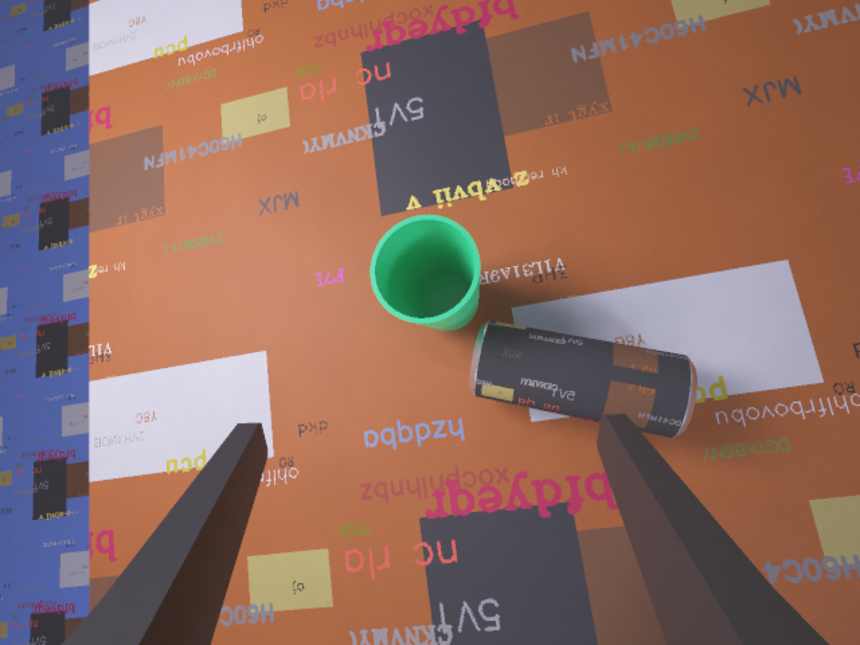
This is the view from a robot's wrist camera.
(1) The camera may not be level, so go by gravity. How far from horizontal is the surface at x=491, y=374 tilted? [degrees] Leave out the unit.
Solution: 25
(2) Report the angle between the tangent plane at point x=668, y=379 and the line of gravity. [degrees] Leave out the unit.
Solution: 75
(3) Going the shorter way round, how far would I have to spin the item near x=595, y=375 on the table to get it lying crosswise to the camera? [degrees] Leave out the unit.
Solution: 12
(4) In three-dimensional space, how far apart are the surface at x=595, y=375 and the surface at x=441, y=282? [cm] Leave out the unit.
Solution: 13.7
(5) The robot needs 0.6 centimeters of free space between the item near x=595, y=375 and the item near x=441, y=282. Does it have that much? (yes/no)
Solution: yes
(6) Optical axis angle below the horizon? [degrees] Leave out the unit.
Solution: 75
